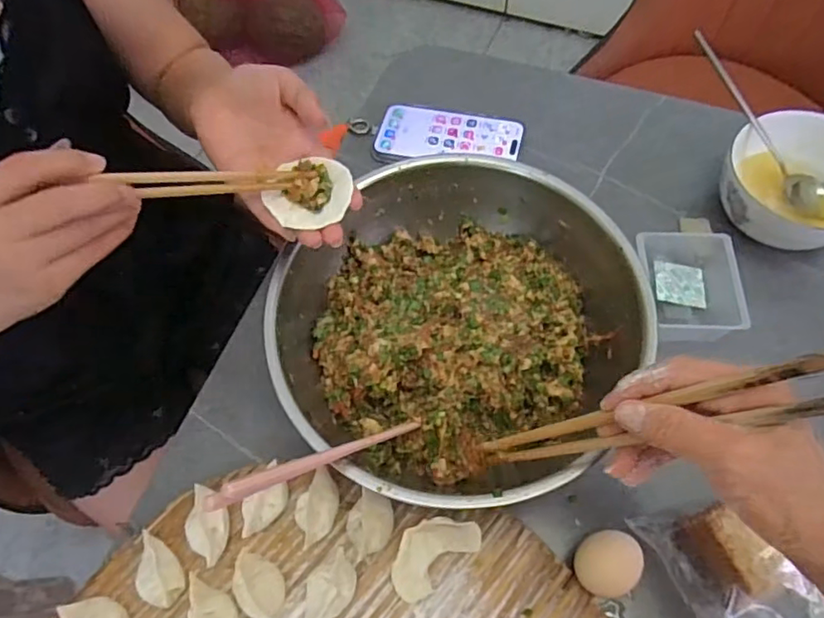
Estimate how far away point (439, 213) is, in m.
0.392
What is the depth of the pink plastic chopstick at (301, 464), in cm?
33.1
